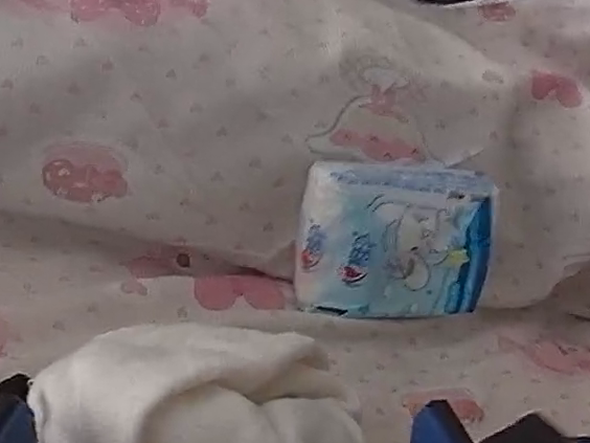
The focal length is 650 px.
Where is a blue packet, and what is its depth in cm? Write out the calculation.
Position in the image: (391, 238)
Endpoints: (390, 316), (398, 166)
Span in the image = sqrt((398 - 390)^2 + (316 - 166)^2) = 150 px
Actual span: about 5.6 cm
Depth = focal length * actual span / span in the image = 650 * 5.6 / 150 = 24.3 cm
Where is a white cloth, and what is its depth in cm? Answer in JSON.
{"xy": [171, 422], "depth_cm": 11.6}
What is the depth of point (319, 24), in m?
0.236
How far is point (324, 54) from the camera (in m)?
0.228
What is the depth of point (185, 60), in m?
0.217
